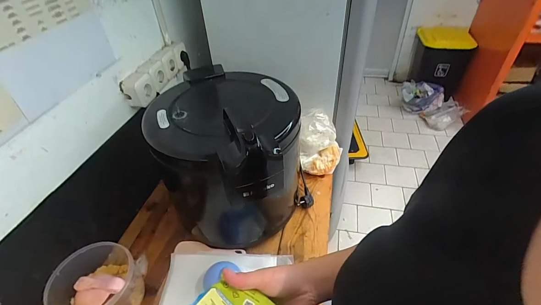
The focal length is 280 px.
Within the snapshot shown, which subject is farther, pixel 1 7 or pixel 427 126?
pixel 427 126

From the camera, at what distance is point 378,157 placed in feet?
6.387

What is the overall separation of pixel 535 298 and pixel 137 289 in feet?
2.546

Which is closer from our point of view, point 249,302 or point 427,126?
point 249,302

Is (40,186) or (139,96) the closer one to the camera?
(40,186)

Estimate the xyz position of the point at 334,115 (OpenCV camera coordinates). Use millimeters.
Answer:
(221, -129, 977)

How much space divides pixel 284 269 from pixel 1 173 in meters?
0.543

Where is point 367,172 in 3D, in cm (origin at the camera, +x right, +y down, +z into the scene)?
(64.1, 13.4, 186.5)

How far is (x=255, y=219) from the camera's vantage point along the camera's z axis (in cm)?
80.0

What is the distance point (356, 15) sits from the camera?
73.9 cm

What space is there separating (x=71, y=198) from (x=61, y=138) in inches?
6.99

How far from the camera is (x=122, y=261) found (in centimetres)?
74.6

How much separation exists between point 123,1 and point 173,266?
2.504 feet

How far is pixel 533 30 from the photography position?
1625mm

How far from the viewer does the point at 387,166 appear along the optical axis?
75.29 inches

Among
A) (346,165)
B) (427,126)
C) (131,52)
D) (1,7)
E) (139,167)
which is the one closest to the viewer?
(1,7)

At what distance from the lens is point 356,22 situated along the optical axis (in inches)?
29.90

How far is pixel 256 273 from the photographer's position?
0.329m

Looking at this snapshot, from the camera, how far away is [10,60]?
52.3cm

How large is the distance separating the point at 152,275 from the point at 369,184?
1443mm

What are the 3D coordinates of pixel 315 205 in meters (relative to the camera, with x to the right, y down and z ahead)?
(0.137, 0.161, 0.866)

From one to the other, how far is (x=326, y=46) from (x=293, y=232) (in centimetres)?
64.9

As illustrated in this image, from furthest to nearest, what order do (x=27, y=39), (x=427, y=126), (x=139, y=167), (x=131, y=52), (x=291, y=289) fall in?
(x=427, y=126) > (x=131, y=52) > (x=139, y=167) > (x=27, y=39) > (x=291, y=289)
